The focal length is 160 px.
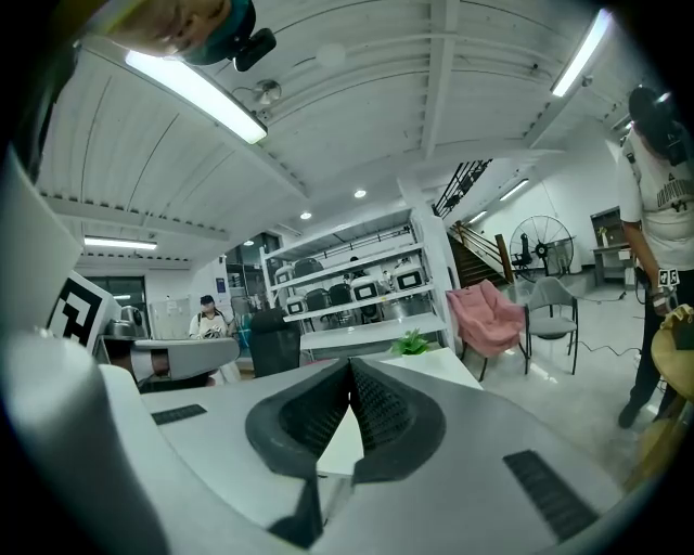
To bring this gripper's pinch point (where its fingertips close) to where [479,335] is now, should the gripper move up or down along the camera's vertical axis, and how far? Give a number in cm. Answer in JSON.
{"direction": "down", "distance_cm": 48.0}

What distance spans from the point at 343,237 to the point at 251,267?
5107 millimetres

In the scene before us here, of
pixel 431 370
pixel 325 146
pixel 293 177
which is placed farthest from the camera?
pixel 293 177

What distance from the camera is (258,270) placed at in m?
5.931

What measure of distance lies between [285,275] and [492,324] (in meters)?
2.550

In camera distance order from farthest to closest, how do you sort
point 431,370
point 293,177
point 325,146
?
point 293,177, point 325,146, point 431,370

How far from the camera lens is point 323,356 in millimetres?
2523

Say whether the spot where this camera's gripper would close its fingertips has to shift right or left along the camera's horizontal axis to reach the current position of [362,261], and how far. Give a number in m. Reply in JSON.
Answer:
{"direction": "right", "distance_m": 0.133}

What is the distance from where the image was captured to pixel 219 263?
425.0 cm

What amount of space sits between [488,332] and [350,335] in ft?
4.909

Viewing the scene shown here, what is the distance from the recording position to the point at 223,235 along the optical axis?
2.744 m

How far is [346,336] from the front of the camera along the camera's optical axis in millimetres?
1981

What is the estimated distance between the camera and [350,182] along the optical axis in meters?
2.285

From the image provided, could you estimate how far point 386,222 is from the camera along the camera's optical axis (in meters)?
1.917

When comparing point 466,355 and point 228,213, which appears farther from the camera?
point 228,213

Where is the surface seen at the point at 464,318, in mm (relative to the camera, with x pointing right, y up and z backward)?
(1179, -406, -1466)

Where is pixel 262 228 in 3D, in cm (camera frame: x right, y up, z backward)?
(-162.5, 94.3, -274.8)

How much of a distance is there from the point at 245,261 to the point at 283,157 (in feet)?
16.362

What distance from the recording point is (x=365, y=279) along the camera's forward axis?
1.676m

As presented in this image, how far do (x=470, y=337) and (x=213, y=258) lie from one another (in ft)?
16.437

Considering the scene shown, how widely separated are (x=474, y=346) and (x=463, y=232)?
5.355 metres

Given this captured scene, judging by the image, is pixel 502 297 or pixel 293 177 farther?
pixel 293 177

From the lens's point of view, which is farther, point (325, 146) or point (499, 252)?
point (499, 252)

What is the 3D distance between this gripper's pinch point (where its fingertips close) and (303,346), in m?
2.056

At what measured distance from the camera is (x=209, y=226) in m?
2.379

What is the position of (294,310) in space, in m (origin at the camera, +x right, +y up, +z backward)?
(-0.740, -0.418, -2.069)

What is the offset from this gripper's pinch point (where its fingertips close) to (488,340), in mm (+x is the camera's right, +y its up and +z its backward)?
(1271, -516, -1075)
